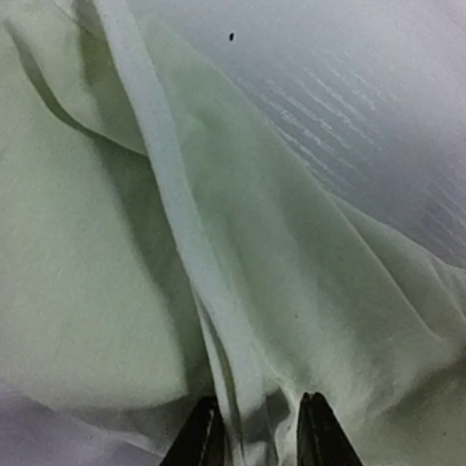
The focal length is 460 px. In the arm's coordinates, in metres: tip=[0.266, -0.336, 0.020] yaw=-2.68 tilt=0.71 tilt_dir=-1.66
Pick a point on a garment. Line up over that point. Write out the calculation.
Garment: at (78, 208)
Where the gripper would land: (248, 406)
Offset right in the picture ≈ -0.039 m
Offset up in the picture ≈ 0.047 m
Picture right, in the arm's axes = (cos(yaw), sin(yaw)) = (cos(-2.68), sin(-2.68)) = (-0.895, -0.445)
Picture up, in the arm's axes = (-sin(yaw), cos(yaw)) = (0.445, -0.895)
Move = offset right * picture right + offset up * picture up = -0.039 * (-0.895, -0.445) + 0.047 * (0.445, -0.895) = (0.056, -0.025) m
Target = tip + move = (0.266, -0.336) + (0.056, -0.025) = (0.322, -0.361) m
Length of the move = sqrt(0.056^2 + (-0.025)^2) = 0.061 m
Lined up before the move (within 0.02 m)? 0.061 >= 0.02, so no
